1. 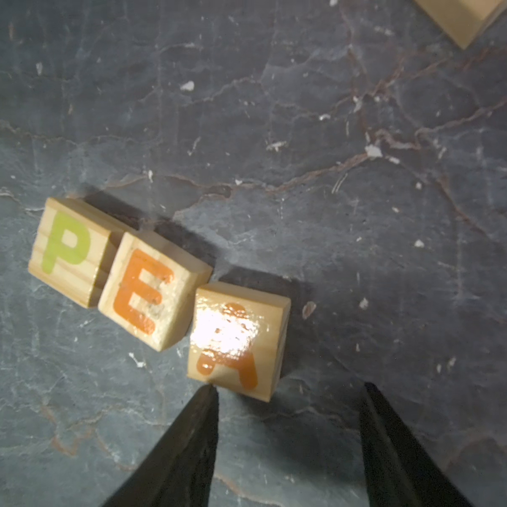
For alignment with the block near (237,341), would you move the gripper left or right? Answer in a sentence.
It's left for the block near (237,341).

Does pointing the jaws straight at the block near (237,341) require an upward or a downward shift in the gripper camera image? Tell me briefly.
Up, toward the block near (237,341).

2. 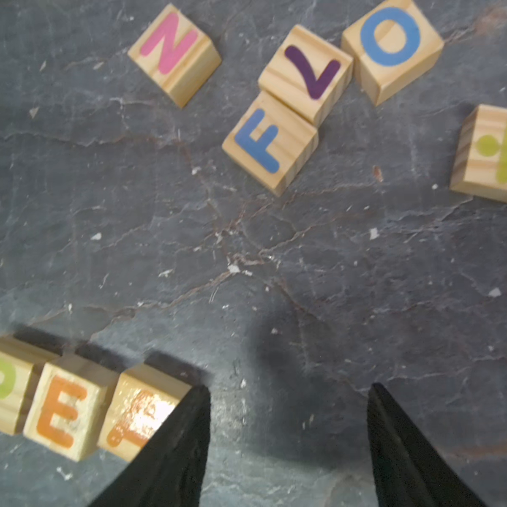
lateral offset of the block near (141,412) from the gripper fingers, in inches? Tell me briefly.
Something like 2.4 inches to the left.

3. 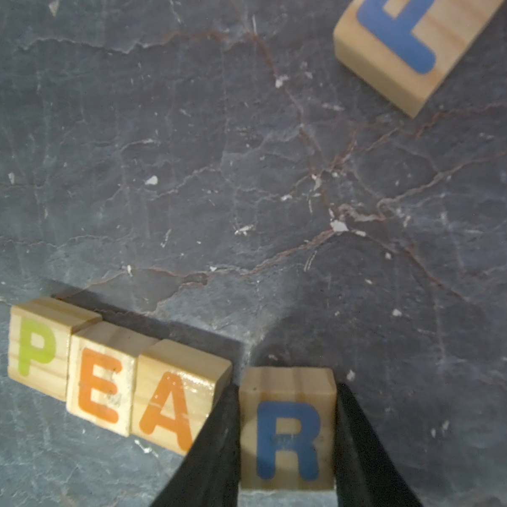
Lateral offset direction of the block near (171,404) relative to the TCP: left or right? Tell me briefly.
Left, judging by the image.

